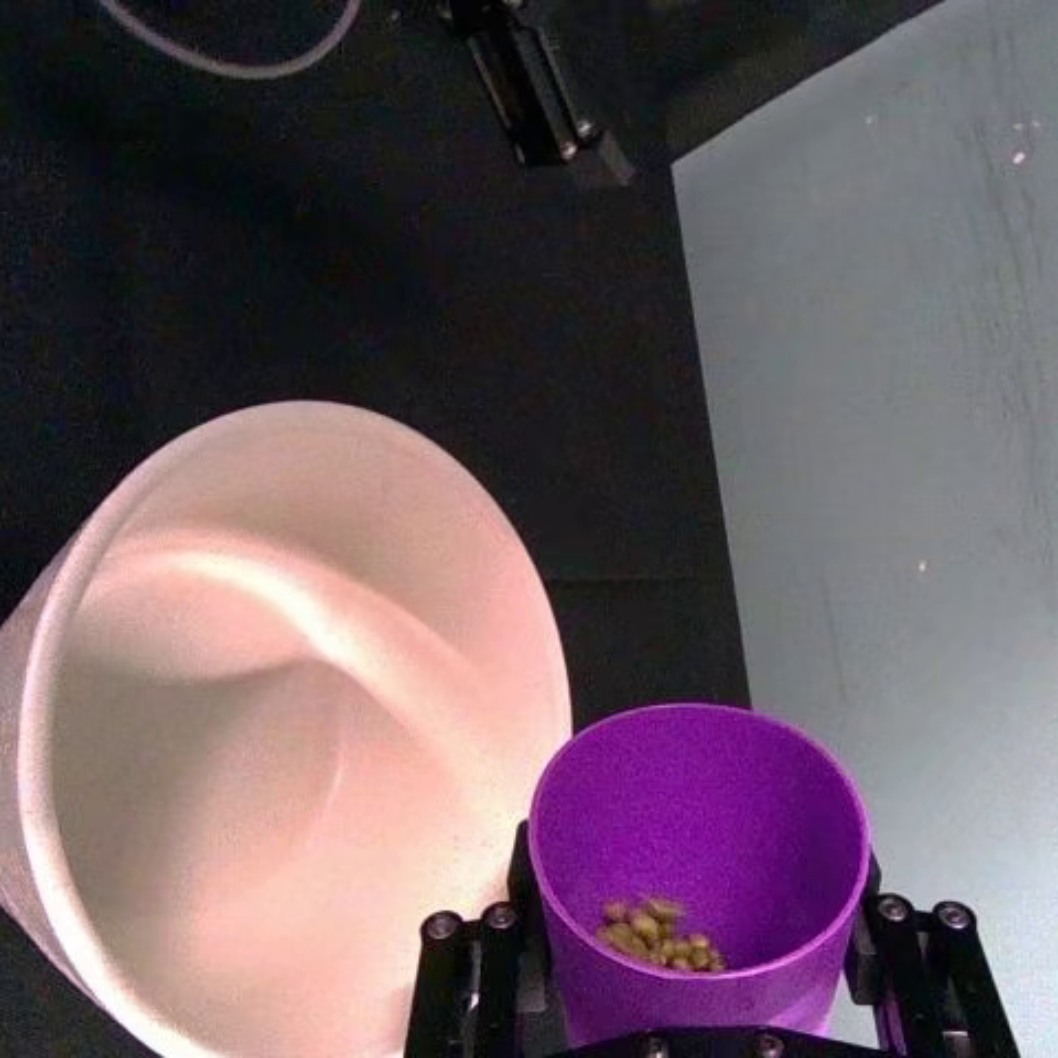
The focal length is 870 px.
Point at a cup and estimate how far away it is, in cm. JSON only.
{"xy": [261, 726], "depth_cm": 23.0}
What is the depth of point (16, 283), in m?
0.209
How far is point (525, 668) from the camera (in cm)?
23.8
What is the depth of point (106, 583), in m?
0.195
